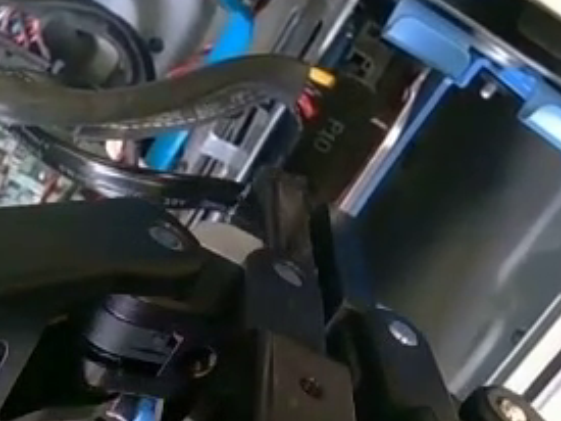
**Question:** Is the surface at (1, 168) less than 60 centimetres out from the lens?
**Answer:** Yes

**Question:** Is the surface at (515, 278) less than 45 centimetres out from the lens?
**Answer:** Yes

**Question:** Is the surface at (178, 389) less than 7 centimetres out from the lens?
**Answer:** No

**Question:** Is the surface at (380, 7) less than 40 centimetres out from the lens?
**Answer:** Yes

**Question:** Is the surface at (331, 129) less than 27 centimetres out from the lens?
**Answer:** Yes

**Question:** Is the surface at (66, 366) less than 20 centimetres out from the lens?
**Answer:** Yes

